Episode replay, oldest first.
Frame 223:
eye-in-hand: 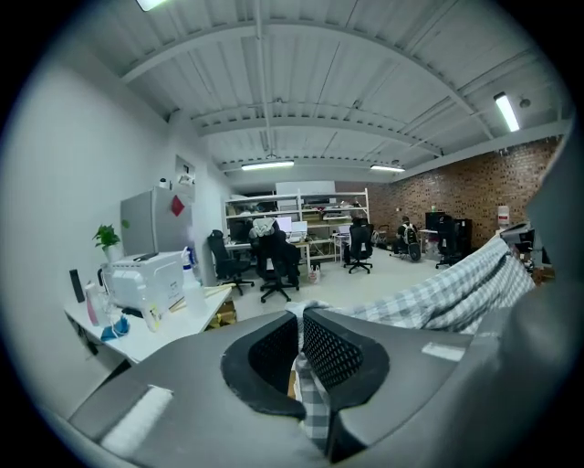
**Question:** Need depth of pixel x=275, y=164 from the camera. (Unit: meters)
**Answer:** 2.75 m.

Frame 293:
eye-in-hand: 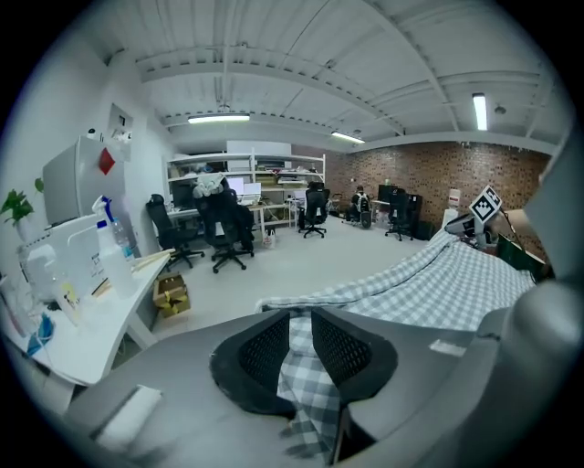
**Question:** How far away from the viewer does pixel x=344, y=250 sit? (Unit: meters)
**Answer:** 2.29 m.

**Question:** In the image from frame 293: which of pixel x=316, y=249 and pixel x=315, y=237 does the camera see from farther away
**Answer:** Pixel x=315, y=237.

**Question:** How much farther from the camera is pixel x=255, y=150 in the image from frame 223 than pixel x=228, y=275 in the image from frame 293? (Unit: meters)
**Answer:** 1.17 m.

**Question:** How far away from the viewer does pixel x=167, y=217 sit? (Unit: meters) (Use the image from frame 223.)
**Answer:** 0.88 m.

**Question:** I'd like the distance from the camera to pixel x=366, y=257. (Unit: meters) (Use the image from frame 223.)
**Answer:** 2.53 m.

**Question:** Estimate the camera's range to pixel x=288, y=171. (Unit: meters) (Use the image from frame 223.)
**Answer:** 3.68 m.

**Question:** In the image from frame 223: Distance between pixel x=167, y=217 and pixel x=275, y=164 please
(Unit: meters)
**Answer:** 2.42 m.

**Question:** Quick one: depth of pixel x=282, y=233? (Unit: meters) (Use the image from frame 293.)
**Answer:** 3.09 m.

